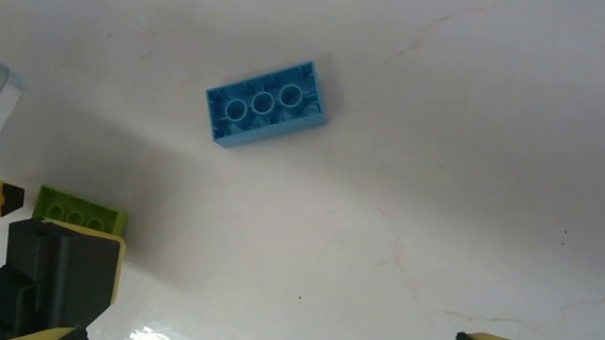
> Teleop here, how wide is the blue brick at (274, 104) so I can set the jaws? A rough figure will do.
About 0.03m.
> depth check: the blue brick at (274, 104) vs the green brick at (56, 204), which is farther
My answer is the green brick.
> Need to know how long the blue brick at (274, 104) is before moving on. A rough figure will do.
Maybe 0.06m.
